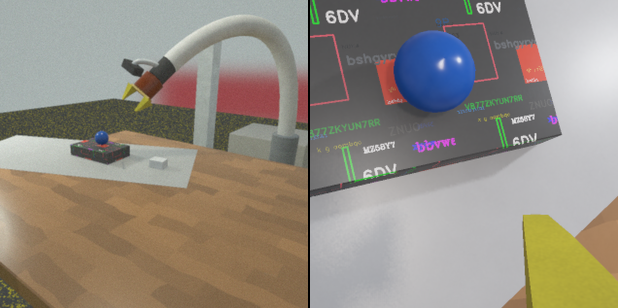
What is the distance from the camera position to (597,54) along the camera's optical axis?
0.968 ft

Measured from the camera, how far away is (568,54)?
286mm

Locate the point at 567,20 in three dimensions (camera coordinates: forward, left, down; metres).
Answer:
(0.291, -0.078, -0.102)

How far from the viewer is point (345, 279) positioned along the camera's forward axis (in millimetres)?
218

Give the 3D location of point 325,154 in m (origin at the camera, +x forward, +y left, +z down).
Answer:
(0.195, 0.065, 0.000)

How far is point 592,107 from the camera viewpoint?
285mm

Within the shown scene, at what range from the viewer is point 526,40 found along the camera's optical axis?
0.239m

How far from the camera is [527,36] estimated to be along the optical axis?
24.0 cm

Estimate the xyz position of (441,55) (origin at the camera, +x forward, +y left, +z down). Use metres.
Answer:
(0.177, 0.010, -0.044)

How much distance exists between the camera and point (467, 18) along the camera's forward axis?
230mm

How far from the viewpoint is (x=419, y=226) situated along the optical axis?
0.766 ft

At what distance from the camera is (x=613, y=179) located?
0.280 metres
